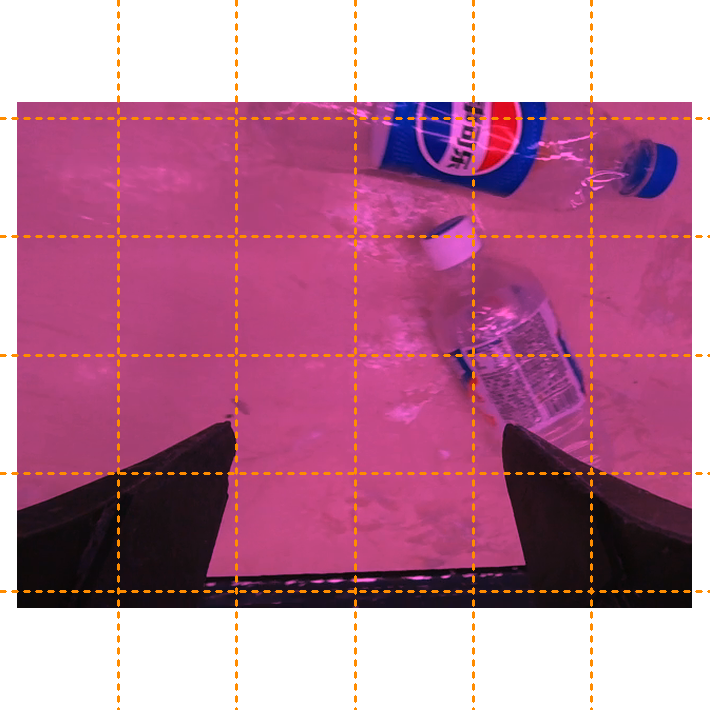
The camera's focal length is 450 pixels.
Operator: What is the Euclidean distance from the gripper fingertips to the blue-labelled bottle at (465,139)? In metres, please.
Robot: 0.153 meters.
